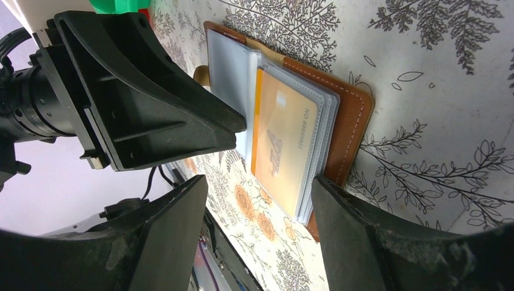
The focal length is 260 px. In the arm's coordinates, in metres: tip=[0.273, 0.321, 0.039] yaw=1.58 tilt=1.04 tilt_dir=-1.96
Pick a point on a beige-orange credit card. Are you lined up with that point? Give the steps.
Beige-orange credit card: pixel (286, 110)
Spot straight below the gripper: (290, 167)
Error right in the picture ~ -0.007 m
Error up in the picture ~ 0.035 m
Picture right, in the arm's axes = (cos(yaw), sin(yaw)) = (cos(1.58), sin(1.58)) = (-0.009, 1.000)
Picture up, in the arm's axes = (-sin(yaw), cos(yaw)) = (-1.000, -0.009)
Move = error right * picture right + error up * picture up = -0.007 * (-0.009, 1.000) + 0.035 * (-1.000, -0.009) = (-0.035, -0.007) m
New position = tip + move = (0.273, 0.321) + (-0.035, -0.007) = (0.238, 0.314) m
Length of the move = sqrt((-0.035)**2 + (-0.007)**2) = 0.036 m
Lined up (within 0.02 m)? 0.036 >= 0.02, so no
